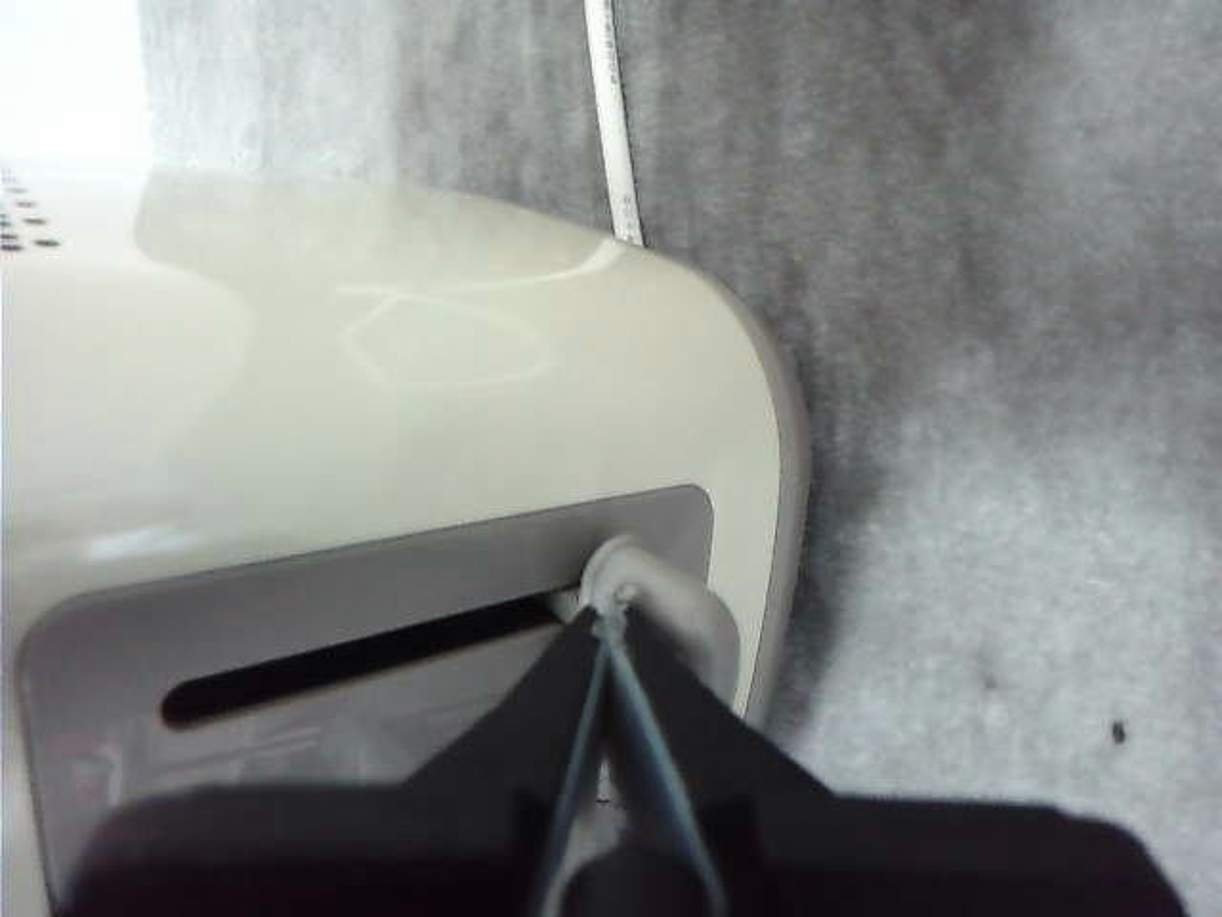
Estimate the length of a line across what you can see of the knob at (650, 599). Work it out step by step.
Physical size ≈ 3.0 cm
Endpoints: (588, 559), (740, 658)
Apparent size = √((740 − 588)² + (658 − 559)²) = 181 px
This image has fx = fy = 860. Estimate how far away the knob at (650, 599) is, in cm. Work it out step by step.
Depth = focal length × physical size ÷ apparent size = 860 × 3.0 ÷ 181 = 14.3 cm
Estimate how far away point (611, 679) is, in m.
0.111
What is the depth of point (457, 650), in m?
0.138
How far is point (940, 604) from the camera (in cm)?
17.3
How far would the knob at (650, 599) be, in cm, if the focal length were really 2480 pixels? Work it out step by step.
Depth = focal length × physical size ÷ apparent size = 2480 × 3.0 ÷ 181 = 41.1 cm
